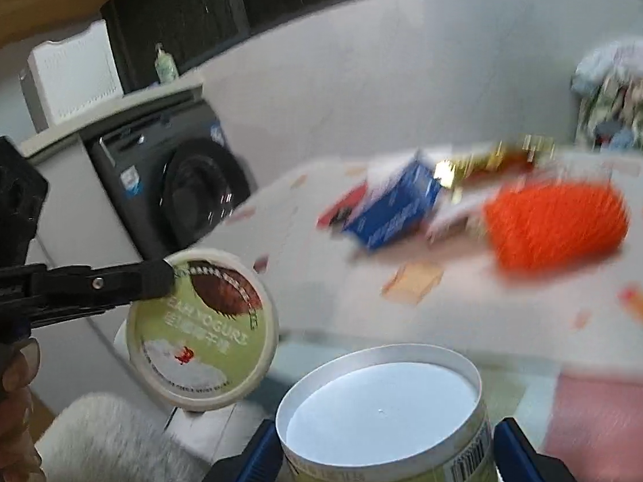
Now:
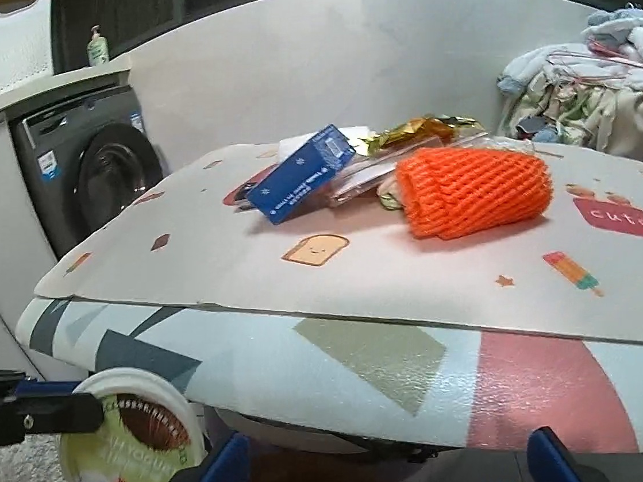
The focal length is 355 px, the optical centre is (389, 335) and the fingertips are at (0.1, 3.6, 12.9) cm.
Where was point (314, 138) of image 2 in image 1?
[403, 179]
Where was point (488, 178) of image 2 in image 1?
[567, 217]
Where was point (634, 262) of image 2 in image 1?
out of view
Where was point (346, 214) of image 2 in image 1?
[438, 245]
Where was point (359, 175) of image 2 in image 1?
[447, 212]
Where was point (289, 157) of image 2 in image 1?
[382, 196]
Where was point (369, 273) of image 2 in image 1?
[461, 310]
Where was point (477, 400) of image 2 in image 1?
[549, 437]
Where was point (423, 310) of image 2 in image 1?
[508, 351]
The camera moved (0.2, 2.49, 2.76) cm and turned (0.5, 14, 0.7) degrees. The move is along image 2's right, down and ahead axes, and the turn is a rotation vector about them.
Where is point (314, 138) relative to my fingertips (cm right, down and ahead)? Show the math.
Same point in image 1: (403, 179)
Lens distortion: too large to triangulate
Depth by eye: about 25.2 cm
Right of the camera: about -6.1 cm
Down from the camera: about -16.1 cm
From the fingertips = (right, down, depth) - fingertips = (-6.1, -16.1, 25.2) - (0.1, 3.6, 12.9) = (-6.2, -19.7, 12.3) cm
Would the fingertips close on that exact spot? no
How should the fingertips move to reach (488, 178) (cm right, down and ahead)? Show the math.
Same point in image 1: (567, 217)
Lens distortion: large, but it has little effect on this depth
With the camera's turn undone = (567, 217) rotated by (-0.5, -14, -0.7) degrees = (467, 229)
Parallax in y = 229 - 178 = 51 px
Pixels from centre = 229 - 335 = -106 px
Depth = (focal length * move down - pixels from centre * move ahead) / parallax = (355 * 2.49 - (-106) * 2.76) / 51 = (883.95 - (-292.56)) / 51 = 1176.51 / 51 = 23.1 cm
Right of the camera: about 7.2 cm
Down from the camera: about -11.3 cm
From the fingertips = (right, down, depth) - fingertips = (7.2, -11.3, 23.1) - (0.1, 3.6, 12.9) = (7.1, -14.9, 10.2) cm
Would the fingertips close on that exact spot? no
